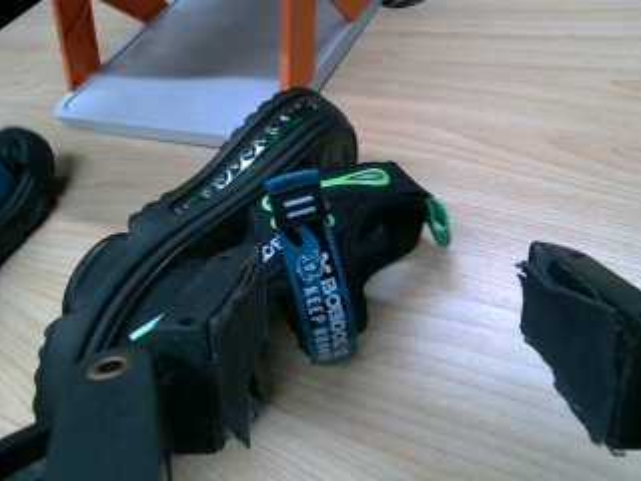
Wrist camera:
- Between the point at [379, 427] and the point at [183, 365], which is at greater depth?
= point at [379, 427]
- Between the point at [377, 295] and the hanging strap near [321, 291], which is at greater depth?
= point at [377, 295]
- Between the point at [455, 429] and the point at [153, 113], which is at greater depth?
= point at [153, 113]
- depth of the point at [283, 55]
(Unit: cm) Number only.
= 28.3
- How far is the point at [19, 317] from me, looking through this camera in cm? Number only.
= 27.2
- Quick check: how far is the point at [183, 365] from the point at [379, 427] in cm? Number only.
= 12.5
